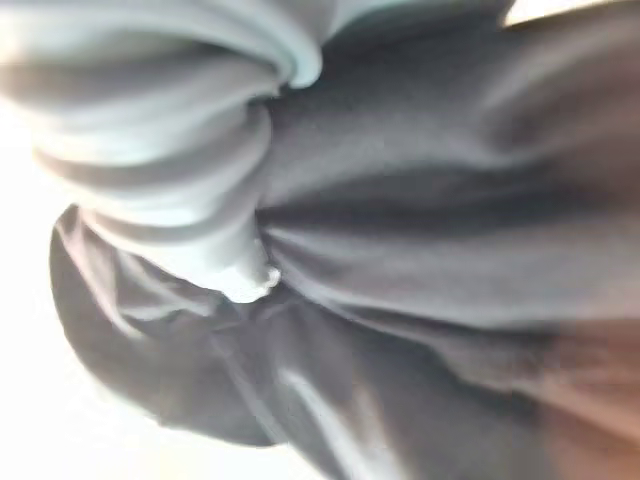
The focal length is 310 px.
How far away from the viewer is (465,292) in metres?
0.080

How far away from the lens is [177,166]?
0.268 feet

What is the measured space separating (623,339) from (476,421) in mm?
39

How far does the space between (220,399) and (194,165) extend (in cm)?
11.5

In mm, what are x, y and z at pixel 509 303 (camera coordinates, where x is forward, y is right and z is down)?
(77, 50, 12)

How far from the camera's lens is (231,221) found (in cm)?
8.7

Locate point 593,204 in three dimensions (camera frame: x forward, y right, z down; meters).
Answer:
(0.067, 0.061, -0.011)

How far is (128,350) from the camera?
164 mm

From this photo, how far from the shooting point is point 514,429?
3.20 inches

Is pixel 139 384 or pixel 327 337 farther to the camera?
pixel 139 384

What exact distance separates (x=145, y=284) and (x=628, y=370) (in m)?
0.162

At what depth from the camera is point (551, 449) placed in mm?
77

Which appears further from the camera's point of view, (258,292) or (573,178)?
(258,292)

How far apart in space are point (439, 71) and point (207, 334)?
0.133 m

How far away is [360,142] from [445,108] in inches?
0.80

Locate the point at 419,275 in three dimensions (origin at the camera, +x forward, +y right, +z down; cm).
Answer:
(8.3, 3.0, 0.5)

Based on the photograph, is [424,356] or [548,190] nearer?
[548,190]

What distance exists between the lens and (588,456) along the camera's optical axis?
0.074m

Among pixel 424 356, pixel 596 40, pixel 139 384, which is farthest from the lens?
pixel 139 384

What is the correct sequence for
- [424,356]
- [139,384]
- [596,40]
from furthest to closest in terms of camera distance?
[139,384], [424,356], [596,40]

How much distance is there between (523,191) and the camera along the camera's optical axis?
0.073 m

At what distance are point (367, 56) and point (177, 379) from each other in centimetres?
15.8

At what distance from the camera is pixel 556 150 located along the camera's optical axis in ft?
0.229
